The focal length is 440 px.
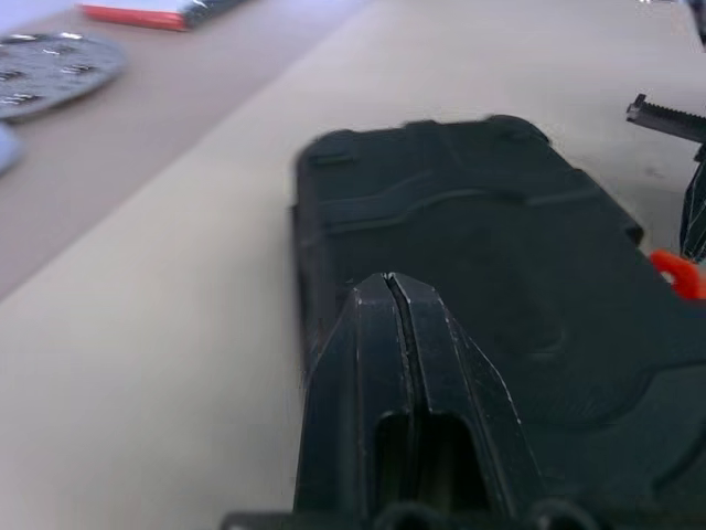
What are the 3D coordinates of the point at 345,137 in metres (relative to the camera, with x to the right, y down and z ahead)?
(-0.004, -0.062, 0.212)

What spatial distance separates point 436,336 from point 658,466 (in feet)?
0.250

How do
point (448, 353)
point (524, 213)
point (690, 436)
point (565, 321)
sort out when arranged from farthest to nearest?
1. point (524, 213)
2. point (565, 321)
3. point (690, 436)
4. point (448, 353)

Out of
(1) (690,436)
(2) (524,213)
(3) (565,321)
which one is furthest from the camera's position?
(2) (524,213)

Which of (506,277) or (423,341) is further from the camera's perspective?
(506,277)

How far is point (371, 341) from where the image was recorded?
2.58 inches

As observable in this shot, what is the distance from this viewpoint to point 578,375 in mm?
121

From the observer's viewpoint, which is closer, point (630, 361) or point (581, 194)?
point (630, 361)

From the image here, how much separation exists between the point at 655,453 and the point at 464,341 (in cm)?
7.2

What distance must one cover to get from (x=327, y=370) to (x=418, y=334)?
1.5 centimetres

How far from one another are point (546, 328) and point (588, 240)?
0.162ft

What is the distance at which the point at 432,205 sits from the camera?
173 millimetres

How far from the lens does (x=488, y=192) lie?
0.586ft

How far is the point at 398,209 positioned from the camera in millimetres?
171

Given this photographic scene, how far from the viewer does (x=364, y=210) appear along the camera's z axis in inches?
6.73

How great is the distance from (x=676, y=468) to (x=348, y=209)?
0.414ft

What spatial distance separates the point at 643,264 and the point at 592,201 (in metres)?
0.037

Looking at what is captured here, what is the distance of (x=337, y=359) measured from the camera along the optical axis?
66 mm

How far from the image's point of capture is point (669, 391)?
0.377 ft

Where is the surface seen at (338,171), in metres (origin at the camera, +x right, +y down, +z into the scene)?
(-0.007, -0.041, 0.192)

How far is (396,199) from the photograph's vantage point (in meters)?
0.176

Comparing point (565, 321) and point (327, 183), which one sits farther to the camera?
point (327, 183)

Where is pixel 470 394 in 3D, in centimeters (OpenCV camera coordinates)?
(1.6, 1.8, 6.0)
